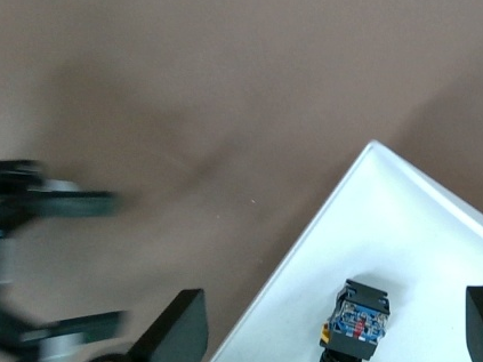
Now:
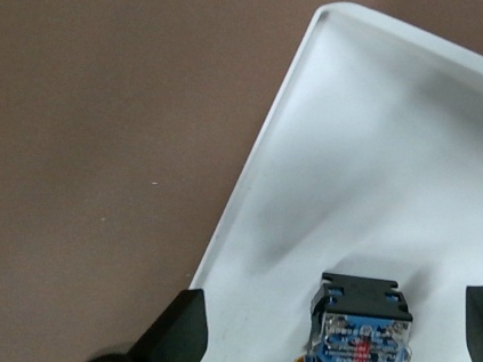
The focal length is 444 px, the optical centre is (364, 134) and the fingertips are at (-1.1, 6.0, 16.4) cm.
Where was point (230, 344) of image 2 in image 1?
[288, 308]
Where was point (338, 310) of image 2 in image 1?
[351, 300]
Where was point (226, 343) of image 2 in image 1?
[286, 306]
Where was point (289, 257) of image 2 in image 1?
[330, 267]
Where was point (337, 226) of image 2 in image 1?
[359, 257]
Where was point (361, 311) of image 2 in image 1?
[364, 304]
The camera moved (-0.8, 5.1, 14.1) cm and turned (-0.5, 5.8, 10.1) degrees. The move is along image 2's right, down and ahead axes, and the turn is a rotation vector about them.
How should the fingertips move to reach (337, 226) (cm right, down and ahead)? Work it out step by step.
Match in image 1: (359, 257)
Lens distortion: small
With the camera's turn undone = (359, 257) rotated by (0.5, -5.8, -10.1) degrees = (336, 256)
Shift in y = 256 − 226 = 30 px
Pixels from centre = 256 − 134 = 122 px
Depth = (focal length × move down − pixels from centre × move ahead) ÷ shift = (444 × 5.1 − 122 × 14.1) ÷ 30 = (2264.4 − 1720.2) ÷ 30 = 544.2 ÷ 30 = 18.1 cm
Right of the camera = (x − centre x) × depth ÷ focal length = (337 − 364) × 18.1 ÷ 444 = -1.1 cm
Down from the camera = (y − centre y) × depth ÷ focal length = (226 − 134) × 18.1 ÷ 444 = 3.8 cm
From the fingertips = (right, down, depth) − fingertips = (-1.1, 3.8, 18.1) − (-1.1, 6.0, 16.4) = (0.0, -2.2, 1.7) cm
If I closed now, would that point be between the fingertips? no
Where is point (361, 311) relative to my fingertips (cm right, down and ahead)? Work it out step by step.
Match in image 1: (364, 304)
Lens distortion: small, but the point shifts too little to triangulate reliably
Estimated depth ≈ 16.6 cm
Right of the camera = (x − centre x) × depth ÷ focal length = (361 − 364) × 16.6 ÷ 444 = -0.1 cm
Down from the camera = (y − centre y) × depth ÷ focal length = (311 − 134) × 16.6 ÷ 444 = 6.6 cm
From the fingertips = (right, down, depth) − fingertips = (-0.1, 6.6, 16.6) − (-1.1, 6.0, 16.4) = (1.0, 0.6, 0.2) cm
If I closed now, would that point be between the fingertips? yes
